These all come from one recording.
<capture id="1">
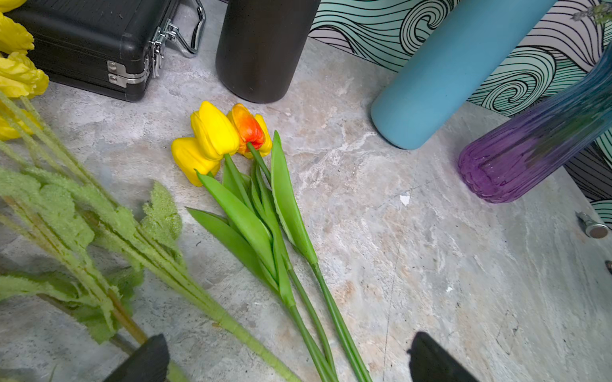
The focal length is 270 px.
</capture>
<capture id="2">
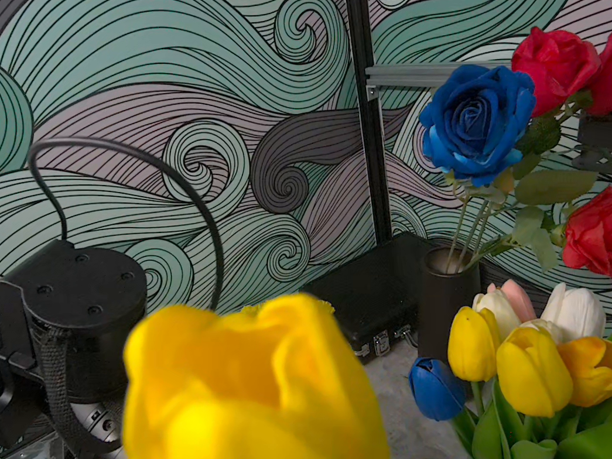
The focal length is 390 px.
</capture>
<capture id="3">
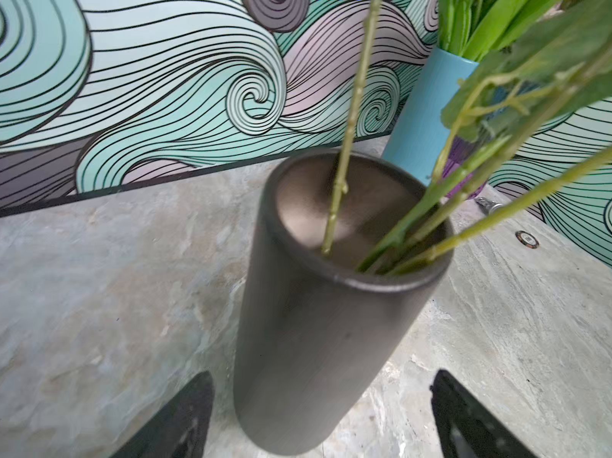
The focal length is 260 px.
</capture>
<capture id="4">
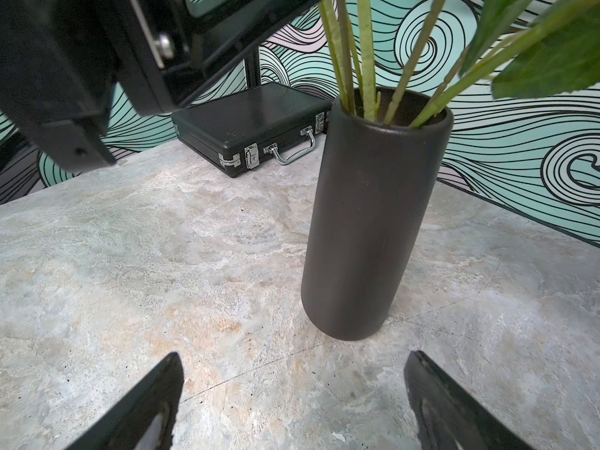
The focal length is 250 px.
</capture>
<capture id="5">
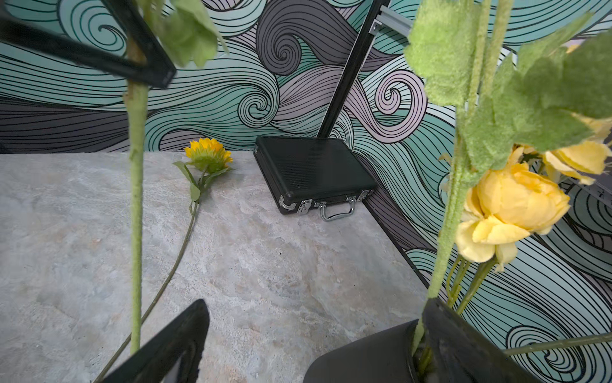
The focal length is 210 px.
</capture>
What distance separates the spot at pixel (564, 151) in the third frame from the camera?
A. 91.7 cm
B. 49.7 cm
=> B. 49.7 cm
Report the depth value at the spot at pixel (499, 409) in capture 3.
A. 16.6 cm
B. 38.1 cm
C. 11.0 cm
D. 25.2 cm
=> D. 25.2 cm
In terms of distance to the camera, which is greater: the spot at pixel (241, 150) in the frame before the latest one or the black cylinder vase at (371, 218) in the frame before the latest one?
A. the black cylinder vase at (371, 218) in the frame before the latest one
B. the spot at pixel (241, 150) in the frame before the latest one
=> B. the spot at pixel (241, 150) in the frame before the latest one
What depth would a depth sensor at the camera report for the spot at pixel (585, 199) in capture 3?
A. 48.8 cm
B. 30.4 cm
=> A. 48.8 cm
